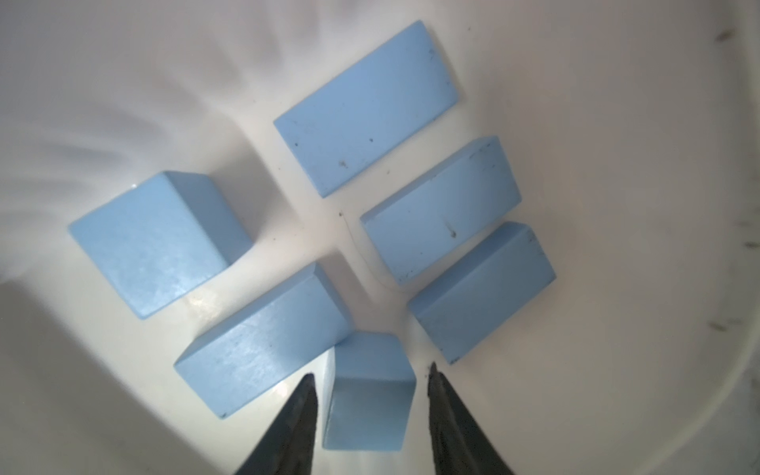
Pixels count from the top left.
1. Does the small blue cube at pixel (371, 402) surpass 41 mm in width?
No
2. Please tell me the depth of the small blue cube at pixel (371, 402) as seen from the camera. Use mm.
89
